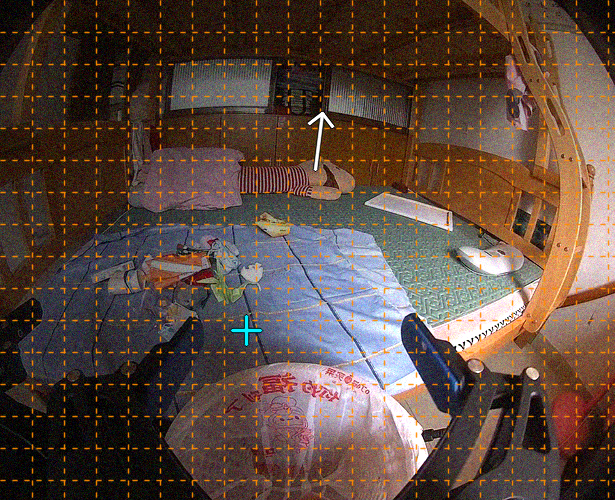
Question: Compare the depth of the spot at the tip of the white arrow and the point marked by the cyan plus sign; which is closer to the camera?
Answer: the point marked by the cyan plus sign

